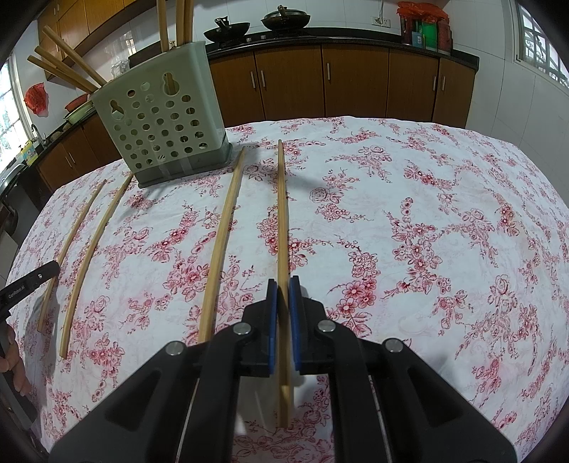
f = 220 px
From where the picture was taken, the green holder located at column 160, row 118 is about 0.18 metres away.
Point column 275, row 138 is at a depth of 0.27 metres.
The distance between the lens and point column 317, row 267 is 0.14 metres.
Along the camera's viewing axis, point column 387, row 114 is 1.19 metres out.
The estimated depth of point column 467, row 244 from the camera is 0.13 metres.
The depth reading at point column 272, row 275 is 0.14 metres.
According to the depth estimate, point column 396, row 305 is 0.11 metres from the camera.
